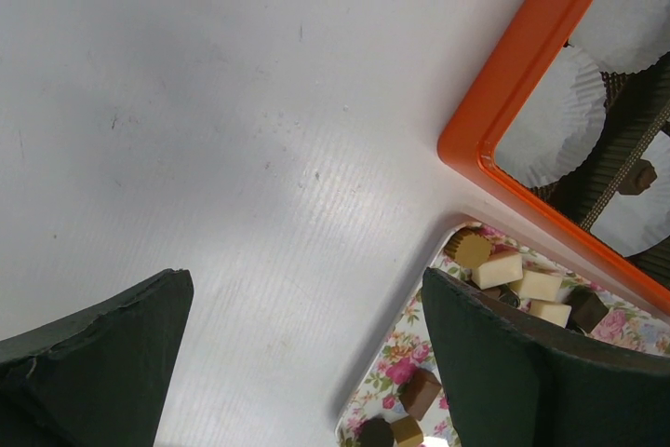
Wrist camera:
Input: Along the approach direction, how far is the chocolate at (424, 386) past the fingertips?
Output: About 2.7cm.
Input: Can you see if the flowered tray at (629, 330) is left of the fingertips?
Output: No.
Input: Along the approach direction, how far must the gripper still advance to reach the orange box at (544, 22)?
Output: About 16.9cm.
Input: lateral offset of the orange box from the gripper fingers?
Output: Right 14.4cm.
Input: Relative to where the hand is now, is the chocolate at (424, 386) left or right?
Output: Right.
Input: What distance along the pointing axis separates the jaws from the flowered tray?
Output: About 8.4cm.
